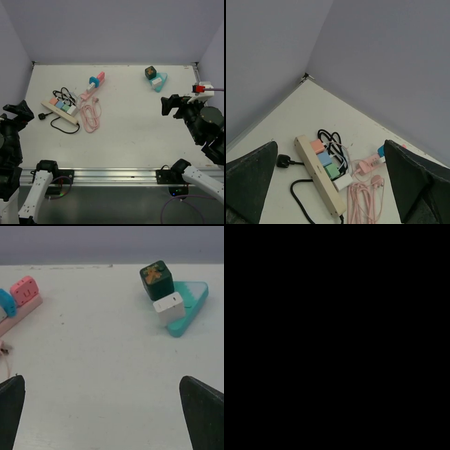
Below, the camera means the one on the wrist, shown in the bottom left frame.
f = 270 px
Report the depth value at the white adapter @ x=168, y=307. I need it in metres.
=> 0.527 metres
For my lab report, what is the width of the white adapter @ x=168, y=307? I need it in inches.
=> 2.1 inches
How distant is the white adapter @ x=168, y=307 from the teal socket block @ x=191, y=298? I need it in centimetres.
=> 8.9 centimetres
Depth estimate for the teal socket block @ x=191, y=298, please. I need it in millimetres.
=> 581 millimetres
